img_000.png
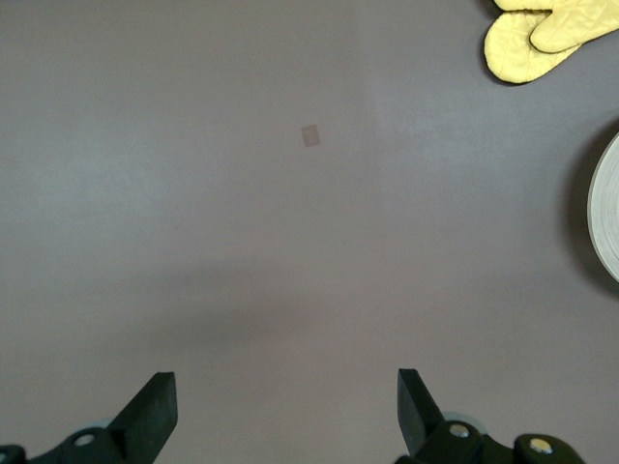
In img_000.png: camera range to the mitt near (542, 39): 50.4 cm
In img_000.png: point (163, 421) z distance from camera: 13.9 cm
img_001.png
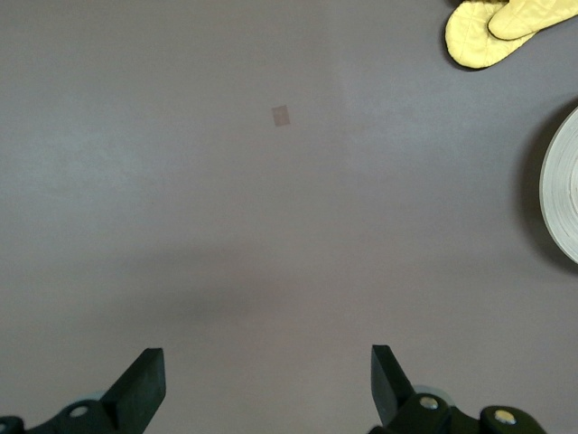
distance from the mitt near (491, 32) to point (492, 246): 32.2 cm
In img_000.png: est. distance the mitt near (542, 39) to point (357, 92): 25.6 cm
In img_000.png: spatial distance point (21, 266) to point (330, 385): 53.9 cm
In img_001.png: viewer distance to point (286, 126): 54.8 cm
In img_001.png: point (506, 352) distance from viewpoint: 58.1 cm
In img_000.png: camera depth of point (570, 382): 57.7 cm
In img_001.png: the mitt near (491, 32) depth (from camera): 50.3 cm
